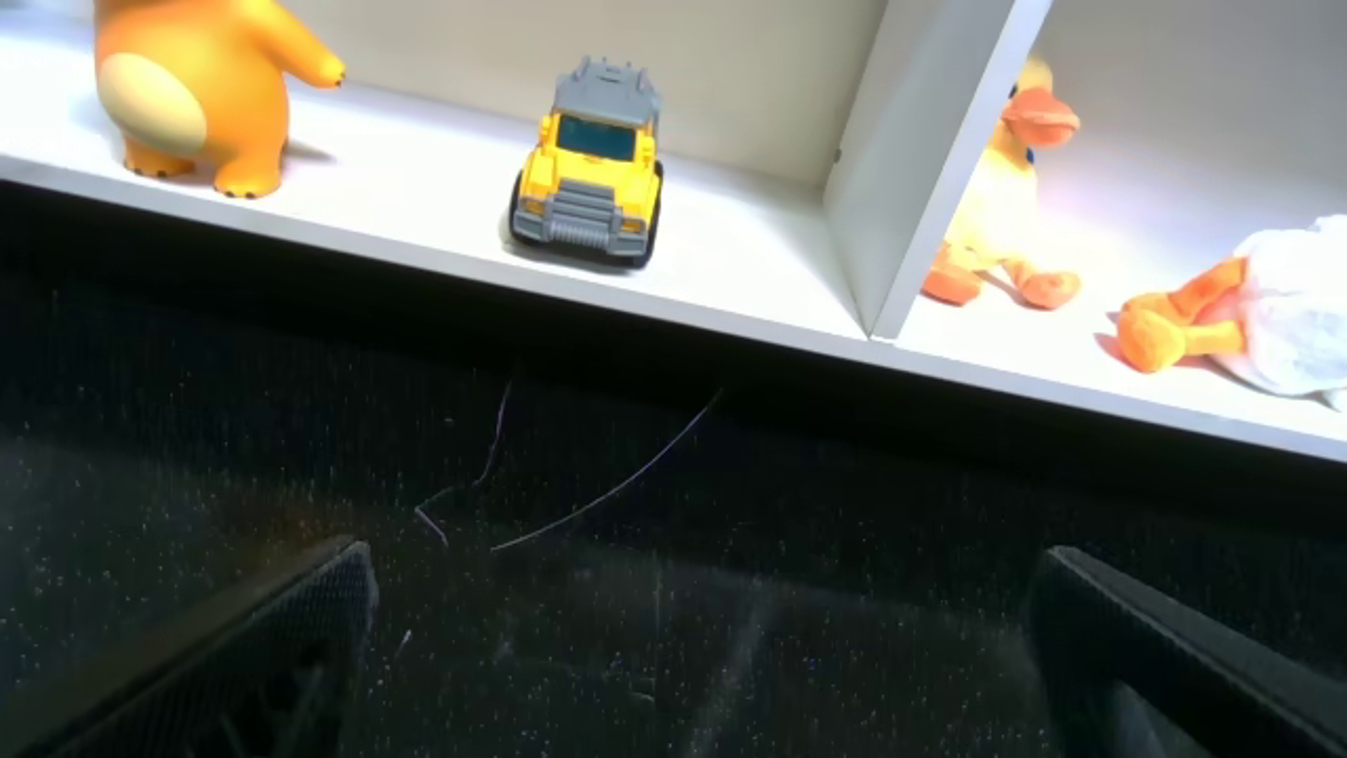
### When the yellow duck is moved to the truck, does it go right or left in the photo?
left

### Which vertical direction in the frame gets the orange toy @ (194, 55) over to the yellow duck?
down

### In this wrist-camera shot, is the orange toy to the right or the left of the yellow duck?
left

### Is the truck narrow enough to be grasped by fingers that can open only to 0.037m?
no

